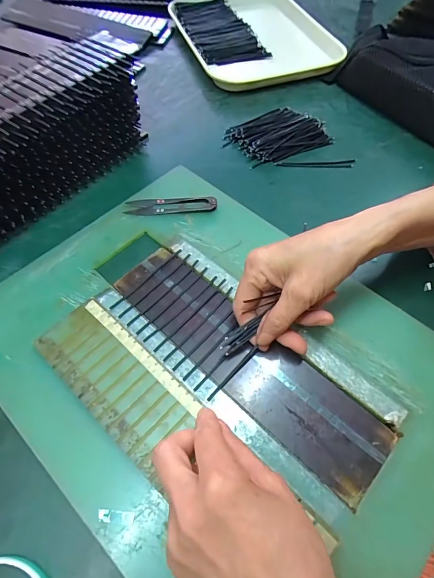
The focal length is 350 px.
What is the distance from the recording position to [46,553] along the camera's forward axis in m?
0.233

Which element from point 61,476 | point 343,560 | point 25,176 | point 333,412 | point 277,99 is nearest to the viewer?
point 343,560

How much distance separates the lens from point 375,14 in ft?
2.217

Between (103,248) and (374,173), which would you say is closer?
(103,248)

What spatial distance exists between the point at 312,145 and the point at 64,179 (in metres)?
0.307

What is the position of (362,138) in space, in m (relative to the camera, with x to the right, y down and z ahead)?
(0.196, -0.203, 0.475)

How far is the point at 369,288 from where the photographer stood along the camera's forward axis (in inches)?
13.42

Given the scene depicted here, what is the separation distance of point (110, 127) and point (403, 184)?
1.168 ft

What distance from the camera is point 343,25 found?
667 millimetres

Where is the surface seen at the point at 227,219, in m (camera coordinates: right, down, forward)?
(0.011, -0.077, 0.387)

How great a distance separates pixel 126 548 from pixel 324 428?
0.161 m

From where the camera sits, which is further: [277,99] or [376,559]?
[277,99]

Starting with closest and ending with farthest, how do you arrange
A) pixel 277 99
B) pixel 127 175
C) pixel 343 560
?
pixel 343 560 < pixel 127 175 < pixel 277 99

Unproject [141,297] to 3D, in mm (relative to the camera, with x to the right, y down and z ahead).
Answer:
(-72, 8, 332)

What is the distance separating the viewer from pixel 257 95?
0.517 metres

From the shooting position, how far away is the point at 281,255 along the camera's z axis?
27.0 cm

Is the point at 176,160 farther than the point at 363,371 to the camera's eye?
Yes

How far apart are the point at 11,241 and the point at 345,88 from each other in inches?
19.80

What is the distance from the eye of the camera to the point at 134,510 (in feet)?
0.797

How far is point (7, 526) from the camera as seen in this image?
0.240 meters

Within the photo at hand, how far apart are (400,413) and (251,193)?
0.271 m

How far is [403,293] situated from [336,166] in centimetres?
19.0

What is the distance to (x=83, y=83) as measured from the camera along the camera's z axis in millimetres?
349
